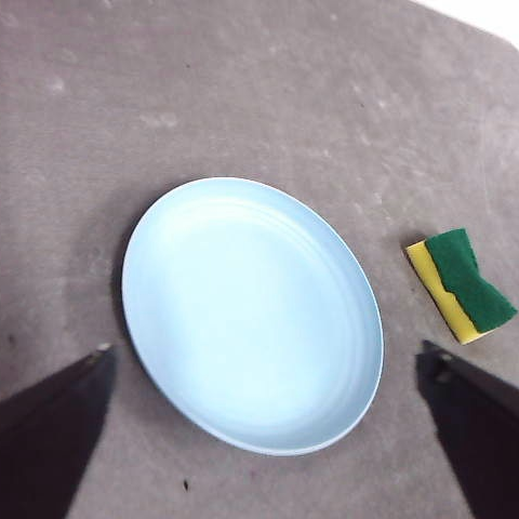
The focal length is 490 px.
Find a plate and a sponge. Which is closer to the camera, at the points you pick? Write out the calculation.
Plate: pixel (252, 308), depth ≈ 35.5 cm
Sponge: pixel (473, 307), depth ≈ 44.5 cm
Compare the depths: 35.5 < 44.5
Closer: plate
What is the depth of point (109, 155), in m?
0.36
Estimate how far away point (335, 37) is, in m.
0.63
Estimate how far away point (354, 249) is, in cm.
45.3
